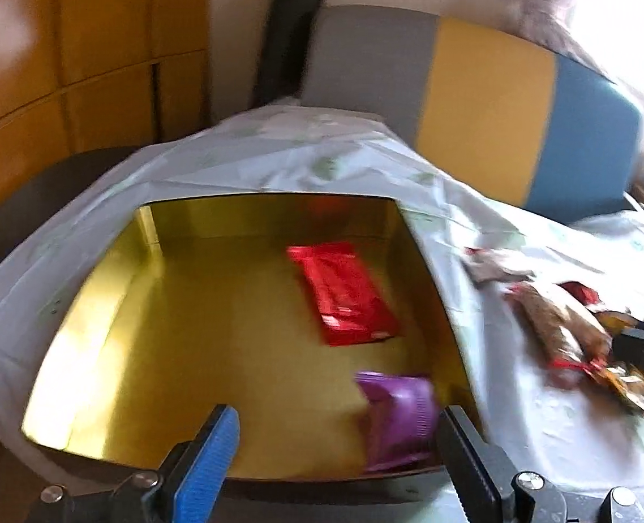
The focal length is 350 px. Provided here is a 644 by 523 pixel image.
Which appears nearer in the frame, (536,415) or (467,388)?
(467,388)

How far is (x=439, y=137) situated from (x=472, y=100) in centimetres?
15.9

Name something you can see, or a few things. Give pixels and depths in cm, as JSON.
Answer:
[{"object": "red snack packet", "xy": [345, 295], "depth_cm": 29.1}, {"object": "purple packet", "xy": [396, 420], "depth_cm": 17.7}, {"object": "gold-lined open box", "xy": [159, 318], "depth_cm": 27.8}]

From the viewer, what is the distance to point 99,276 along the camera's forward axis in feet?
0.835

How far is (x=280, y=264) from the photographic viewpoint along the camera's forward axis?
33.9 centimetres

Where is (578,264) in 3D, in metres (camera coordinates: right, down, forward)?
(0.367, -0.011, 0.403)

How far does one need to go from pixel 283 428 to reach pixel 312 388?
0.122 feet

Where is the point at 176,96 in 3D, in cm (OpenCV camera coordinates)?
(-54.4, -64.2, 113.1)

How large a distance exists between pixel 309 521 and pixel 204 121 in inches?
59.51

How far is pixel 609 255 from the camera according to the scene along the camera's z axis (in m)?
0.452

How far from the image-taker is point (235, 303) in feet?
0.971

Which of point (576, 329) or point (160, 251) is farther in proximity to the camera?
point (160, 251)

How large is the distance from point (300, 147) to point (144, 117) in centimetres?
77.1

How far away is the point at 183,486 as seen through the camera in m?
0.066

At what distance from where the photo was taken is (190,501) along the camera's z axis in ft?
0.216

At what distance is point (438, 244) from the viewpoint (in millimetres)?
384

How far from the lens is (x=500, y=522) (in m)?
0.055
